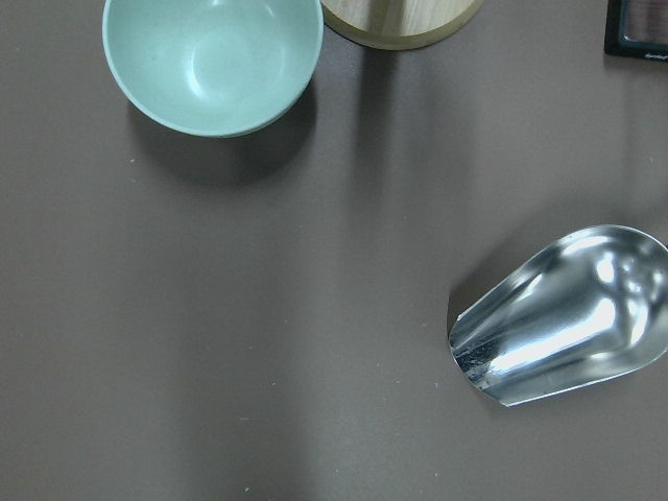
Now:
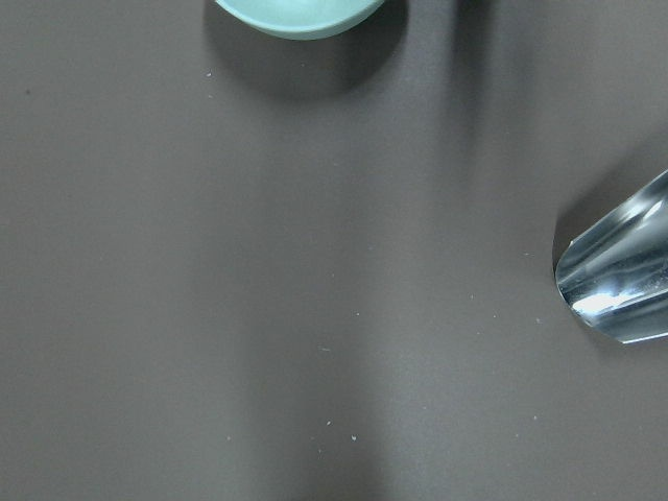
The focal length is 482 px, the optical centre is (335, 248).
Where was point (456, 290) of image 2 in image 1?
[364, 359]
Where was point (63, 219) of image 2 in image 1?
out of view
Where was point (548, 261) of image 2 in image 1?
[443, 330]
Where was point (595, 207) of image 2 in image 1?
[481, 282]
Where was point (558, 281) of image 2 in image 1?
[452, 348]
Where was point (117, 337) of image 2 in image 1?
[36, 413]
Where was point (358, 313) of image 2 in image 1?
[274, 383]
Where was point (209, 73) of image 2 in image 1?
[132, 159]
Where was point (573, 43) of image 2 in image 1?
[458, 141]
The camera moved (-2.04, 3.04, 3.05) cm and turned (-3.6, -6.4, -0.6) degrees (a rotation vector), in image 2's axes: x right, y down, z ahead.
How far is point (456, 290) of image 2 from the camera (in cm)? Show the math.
In image 1: (364, 359)
Lens distortion: small
With the camera's turn undone = (364, 359) rotated by (3.6, 6.4, 0.6) degrees = (417, 329)
Disparity in x = 417 - 456 = -39 px
Pixels from centre = 417 - 335 = 82 px
Depth = (focal length * move right - pixels from centre * move ahead) / disparity = (482 * (-2.04) - 82 * 3.05) / (-39) = (-983.28 - 250.1) / (-39) = -1233.38 / (-39) = 31.6 cm
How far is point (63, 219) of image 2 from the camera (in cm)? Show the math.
In image 1: out of view, so can't triangulate
Estimated depth: about 34.1 cm
